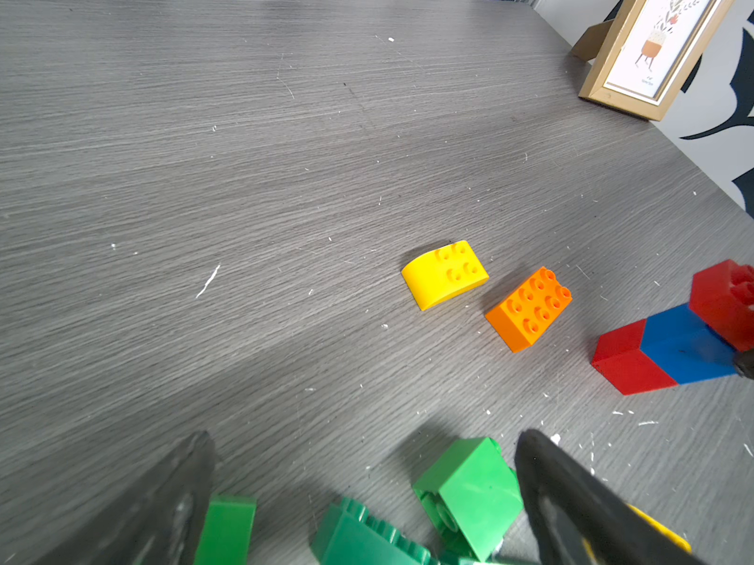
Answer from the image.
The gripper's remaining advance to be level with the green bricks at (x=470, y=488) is 0.027 m.
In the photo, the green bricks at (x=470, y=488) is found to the right of the gripper.
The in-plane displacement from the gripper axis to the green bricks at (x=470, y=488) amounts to 0.052 m right and 0.064 m down.
